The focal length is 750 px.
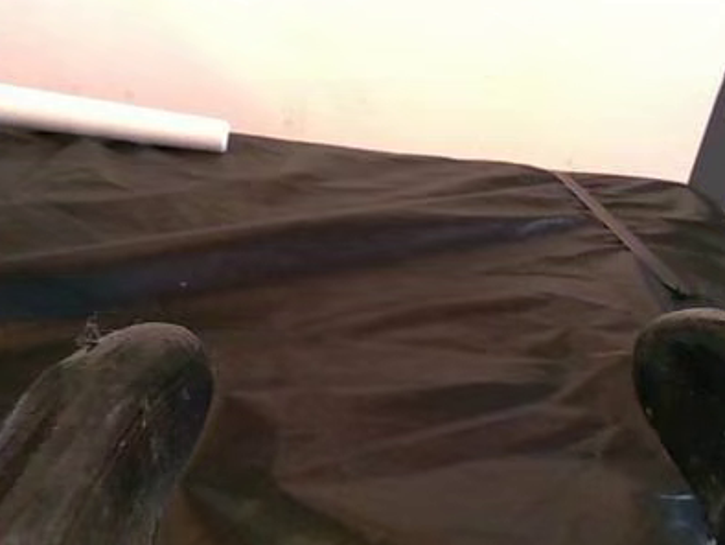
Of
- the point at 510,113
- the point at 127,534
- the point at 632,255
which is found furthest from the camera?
the point at 510,113

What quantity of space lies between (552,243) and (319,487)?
0.308 meters

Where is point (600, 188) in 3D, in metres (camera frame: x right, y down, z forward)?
(0.213, -0.075, 0.662)

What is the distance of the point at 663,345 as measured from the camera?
0.093 meters

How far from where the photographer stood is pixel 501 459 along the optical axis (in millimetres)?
239

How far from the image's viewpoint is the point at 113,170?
0.506 metres

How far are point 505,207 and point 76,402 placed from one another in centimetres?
49.2

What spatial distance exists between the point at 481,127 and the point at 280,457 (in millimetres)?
581

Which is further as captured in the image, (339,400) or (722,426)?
(339,400)

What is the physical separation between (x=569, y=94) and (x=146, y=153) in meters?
0.427

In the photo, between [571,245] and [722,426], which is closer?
[722,426]

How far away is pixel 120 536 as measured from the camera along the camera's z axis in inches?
2.84

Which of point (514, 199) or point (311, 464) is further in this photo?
point (514, 199)

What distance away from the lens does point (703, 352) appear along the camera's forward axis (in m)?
0.085

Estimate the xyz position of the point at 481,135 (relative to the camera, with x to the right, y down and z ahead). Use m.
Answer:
(0.120, -0.139, 0.751)

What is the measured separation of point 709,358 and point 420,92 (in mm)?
674

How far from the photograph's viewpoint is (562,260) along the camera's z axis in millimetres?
451

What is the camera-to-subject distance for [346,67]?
0.716 meters

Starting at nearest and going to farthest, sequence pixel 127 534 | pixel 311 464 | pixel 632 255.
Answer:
pixel 127 534 < pixel 311 464 < pixel 632 255

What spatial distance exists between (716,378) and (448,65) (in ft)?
2.225

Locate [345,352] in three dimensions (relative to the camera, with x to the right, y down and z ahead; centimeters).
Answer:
(-0.7, 3.2, 29.5)

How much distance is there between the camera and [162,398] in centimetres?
8.1

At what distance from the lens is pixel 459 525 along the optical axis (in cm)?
20.5
